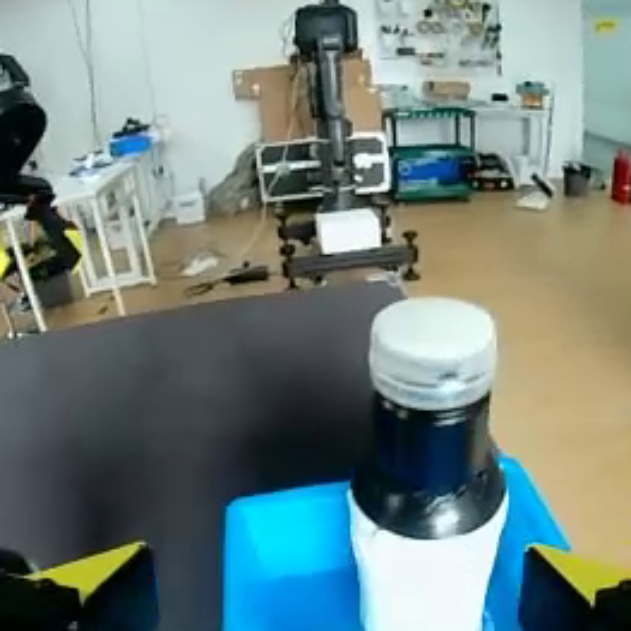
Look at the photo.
I'd like the distance from the camera to the cap at (433, 344). A rough figure will do. Answer in a sentence.
From the lens, the cap at (433, 344) is about 6 in away.
In this image, is the cap at (433, 344) narrower than 2.2 in? True or false?
True
